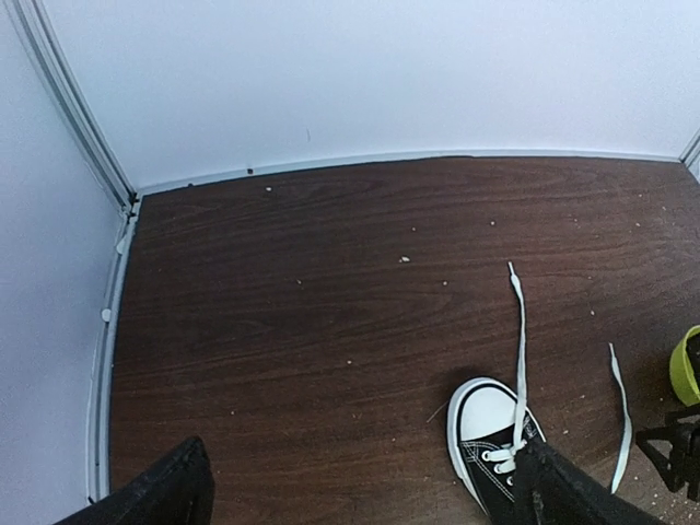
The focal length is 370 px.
What is the Euclidean distance from the gripper fingertips to the shoe at (x=482, y=448)? Write numbers in words.
Answer:
twenty-four centimetres
